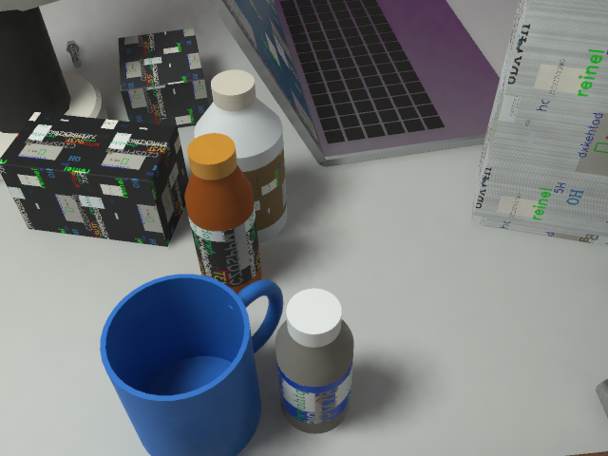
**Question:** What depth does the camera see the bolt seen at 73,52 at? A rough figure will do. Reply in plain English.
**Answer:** It's 69 cm away.

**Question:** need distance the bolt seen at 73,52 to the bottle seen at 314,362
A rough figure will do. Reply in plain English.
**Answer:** Around 50 cm.

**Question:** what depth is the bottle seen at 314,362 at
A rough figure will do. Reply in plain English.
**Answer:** 35 cm or so.

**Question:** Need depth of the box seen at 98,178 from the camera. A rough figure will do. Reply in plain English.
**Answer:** I'd estimate 47 cm.

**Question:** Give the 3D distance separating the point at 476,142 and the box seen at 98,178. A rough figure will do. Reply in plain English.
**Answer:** About 33 cm, straight-line.

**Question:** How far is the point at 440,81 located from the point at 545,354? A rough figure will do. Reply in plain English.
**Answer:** approx 31 cm

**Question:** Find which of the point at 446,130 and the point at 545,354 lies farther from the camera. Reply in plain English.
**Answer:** The point at 446,130 is further.

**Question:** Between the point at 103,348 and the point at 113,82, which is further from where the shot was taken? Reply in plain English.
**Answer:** The point at 113,82 is further.

